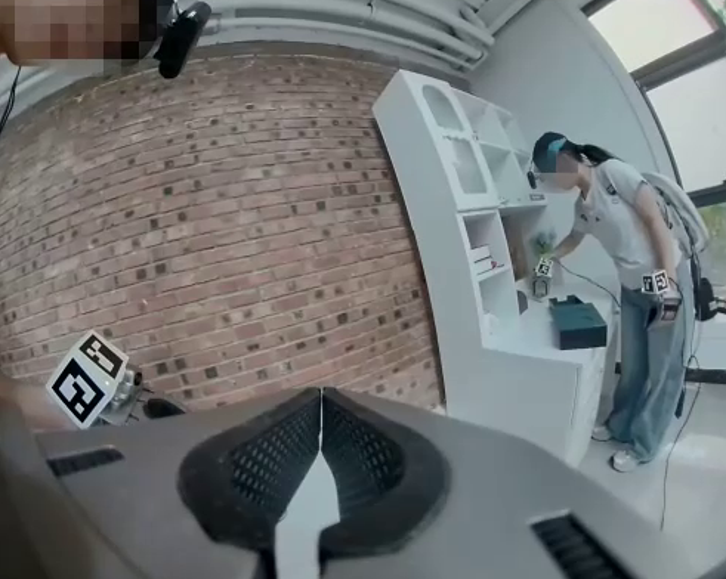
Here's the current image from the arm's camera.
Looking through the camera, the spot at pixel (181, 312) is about 63.1 cm away.
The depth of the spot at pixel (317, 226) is 86.5 cm.
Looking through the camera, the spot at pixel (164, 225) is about 60.5 cm away.
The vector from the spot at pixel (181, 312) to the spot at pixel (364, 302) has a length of 71.5 cm.
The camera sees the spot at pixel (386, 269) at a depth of 99.8 cm.
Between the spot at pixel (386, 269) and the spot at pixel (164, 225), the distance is 92.3 cm.
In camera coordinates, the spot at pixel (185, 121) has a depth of 62.1 cm.
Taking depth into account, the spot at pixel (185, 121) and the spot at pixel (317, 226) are 76.1 cm apart.
